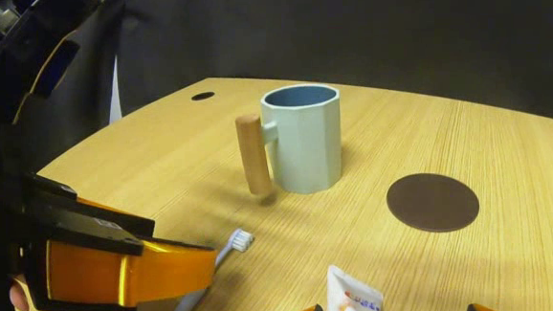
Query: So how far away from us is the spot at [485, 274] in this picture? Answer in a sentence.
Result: The depth is 6.2 in.
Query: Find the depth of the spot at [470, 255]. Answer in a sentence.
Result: I'd say 6.9 in.
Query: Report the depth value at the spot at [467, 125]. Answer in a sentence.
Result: I'd say 14.1 in.
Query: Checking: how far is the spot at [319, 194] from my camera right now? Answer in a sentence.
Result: The spot at [319, 194] sits about 10.9 in away.
